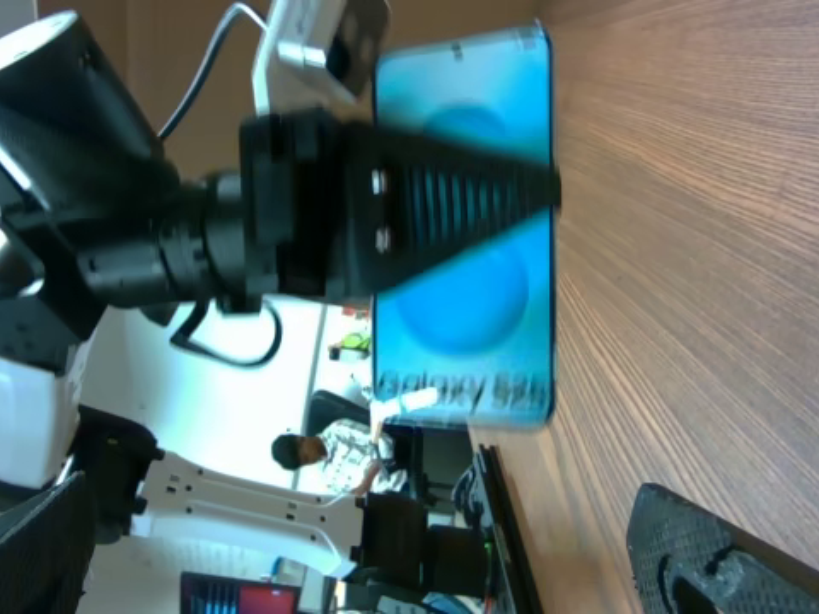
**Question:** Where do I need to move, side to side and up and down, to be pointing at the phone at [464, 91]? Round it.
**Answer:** Translate 4 centimetres to the right and 6 centimetres up.

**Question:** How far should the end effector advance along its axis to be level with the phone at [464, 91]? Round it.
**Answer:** 15 centimetres or so.

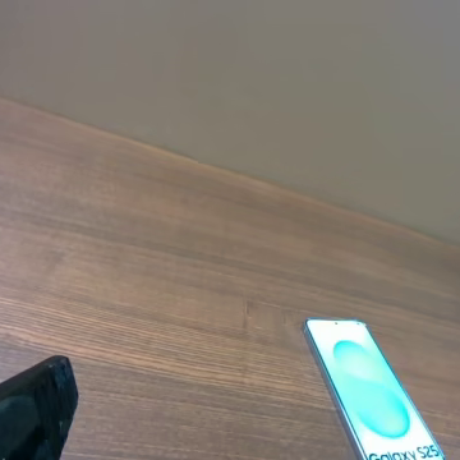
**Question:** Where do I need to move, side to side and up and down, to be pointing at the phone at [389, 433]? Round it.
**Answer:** Translate 8 centimetres to the right and 20 centimetres down.

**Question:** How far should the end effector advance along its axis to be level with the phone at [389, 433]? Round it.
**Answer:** 14 centimetres or so.

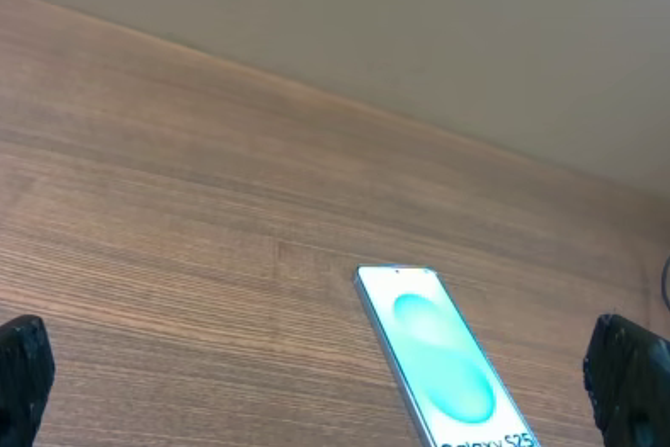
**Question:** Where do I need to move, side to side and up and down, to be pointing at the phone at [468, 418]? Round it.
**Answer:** Translate 8 centimetres to the right and 20 centimetres down.

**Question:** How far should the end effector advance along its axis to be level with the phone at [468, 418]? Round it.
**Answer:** 14 centimetres or so.

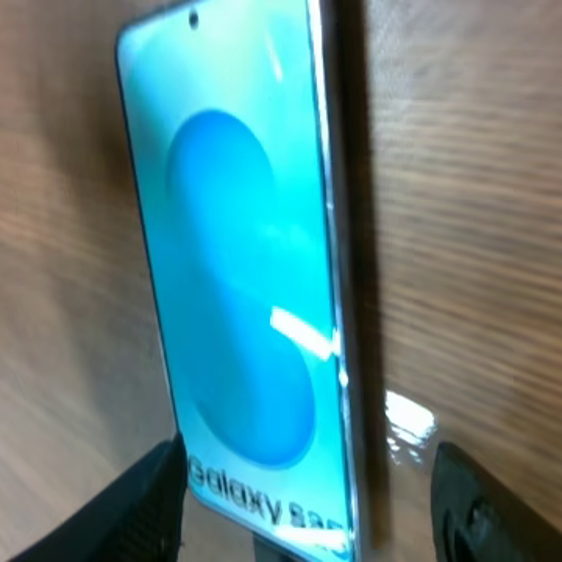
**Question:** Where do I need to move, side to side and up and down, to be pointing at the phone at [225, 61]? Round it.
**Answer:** Translate 2 centimetres to the left and 7 centimetres up.

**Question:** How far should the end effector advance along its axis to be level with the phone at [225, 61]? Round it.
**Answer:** 5 centimetres or so.

